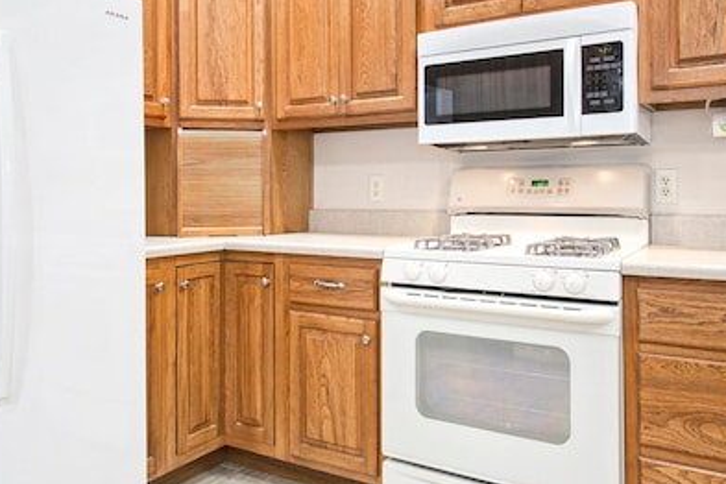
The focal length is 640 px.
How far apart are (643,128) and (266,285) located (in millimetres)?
1502

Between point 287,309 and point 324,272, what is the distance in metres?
0.23

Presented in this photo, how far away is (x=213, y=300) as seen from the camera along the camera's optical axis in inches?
103

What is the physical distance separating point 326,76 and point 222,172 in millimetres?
624

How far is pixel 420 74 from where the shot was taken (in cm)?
241

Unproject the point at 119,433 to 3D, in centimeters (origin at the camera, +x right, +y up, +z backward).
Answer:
(-75, -58, -202)

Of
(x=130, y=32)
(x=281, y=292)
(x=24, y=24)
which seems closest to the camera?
(x=24, y=24)

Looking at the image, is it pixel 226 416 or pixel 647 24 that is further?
pixel 226 416

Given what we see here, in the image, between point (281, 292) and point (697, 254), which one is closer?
point (697, 254)

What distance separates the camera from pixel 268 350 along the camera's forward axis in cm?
257

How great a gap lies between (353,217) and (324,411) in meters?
0.94

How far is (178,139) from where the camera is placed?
8.97 feet

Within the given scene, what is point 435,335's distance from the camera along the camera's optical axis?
2.15 m

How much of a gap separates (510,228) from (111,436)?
158 cm

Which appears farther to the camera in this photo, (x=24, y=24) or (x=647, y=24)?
(x=647, y=24)

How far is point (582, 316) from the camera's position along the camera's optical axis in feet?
6.06

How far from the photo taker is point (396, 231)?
114 inches

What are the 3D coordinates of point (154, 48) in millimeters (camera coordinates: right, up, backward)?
(-870, 806, -2606)

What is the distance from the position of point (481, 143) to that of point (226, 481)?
167cm

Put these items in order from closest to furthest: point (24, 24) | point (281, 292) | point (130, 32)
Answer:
point (24, 24)
point (130, 32)
point (281, 292)

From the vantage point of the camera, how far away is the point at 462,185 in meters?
2.63

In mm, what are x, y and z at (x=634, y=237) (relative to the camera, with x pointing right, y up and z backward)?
(964, 20, -2294)

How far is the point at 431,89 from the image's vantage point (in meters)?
2.39
